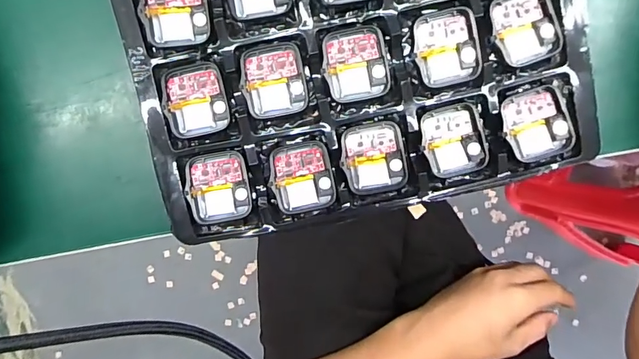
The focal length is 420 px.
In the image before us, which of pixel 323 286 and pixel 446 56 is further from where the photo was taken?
pixel 323 286

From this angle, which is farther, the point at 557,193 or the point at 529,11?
the point at 557,193

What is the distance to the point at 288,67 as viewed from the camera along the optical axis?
0.827 ft

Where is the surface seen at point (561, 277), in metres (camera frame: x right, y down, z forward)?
(0.598, 0.244, 1.069)

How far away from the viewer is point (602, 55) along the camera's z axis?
287 mm

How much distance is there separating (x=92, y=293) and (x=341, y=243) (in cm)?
85.7

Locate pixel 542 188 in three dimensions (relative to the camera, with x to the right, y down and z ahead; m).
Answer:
(0.490, 0.019, 0.945)

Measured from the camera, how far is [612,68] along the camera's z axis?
11.32 inches

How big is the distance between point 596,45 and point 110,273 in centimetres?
102.2

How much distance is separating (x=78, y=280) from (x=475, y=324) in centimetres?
94.0

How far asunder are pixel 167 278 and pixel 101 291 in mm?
160

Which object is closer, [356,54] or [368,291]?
[356,54]

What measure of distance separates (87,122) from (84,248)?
8.9cm

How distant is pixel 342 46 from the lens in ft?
0.823

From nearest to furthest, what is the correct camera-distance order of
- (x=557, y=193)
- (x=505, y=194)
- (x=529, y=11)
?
(x=529, y=11) → (x=557, y=193) → (x=505, y=194)

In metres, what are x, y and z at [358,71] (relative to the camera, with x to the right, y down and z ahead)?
(0.023, -0.065, 0.255)

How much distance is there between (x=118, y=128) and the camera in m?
0.272

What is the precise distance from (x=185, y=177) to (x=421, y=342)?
0.267 m

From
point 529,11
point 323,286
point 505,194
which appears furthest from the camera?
point 505,194

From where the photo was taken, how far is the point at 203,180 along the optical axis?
0.257m

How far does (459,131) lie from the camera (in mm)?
264

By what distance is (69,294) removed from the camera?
982 mm

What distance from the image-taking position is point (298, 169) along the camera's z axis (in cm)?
26.1
